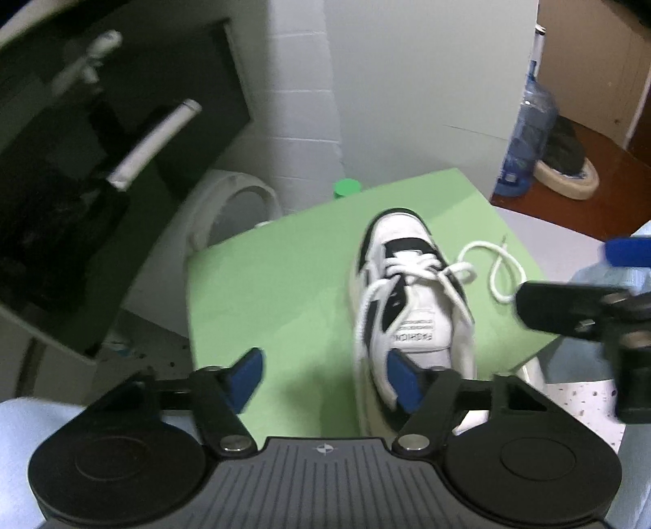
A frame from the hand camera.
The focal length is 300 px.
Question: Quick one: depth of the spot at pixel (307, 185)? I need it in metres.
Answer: 0.604m

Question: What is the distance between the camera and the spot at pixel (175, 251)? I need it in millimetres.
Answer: 425mm

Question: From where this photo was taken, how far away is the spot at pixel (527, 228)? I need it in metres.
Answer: 0.769m

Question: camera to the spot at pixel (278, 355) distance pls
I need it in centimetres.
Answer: 32.3cm

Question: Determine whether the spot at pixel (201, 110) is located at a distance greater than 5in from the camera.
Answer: yes

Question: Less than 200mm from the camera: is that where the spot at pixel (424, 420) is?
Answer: yes

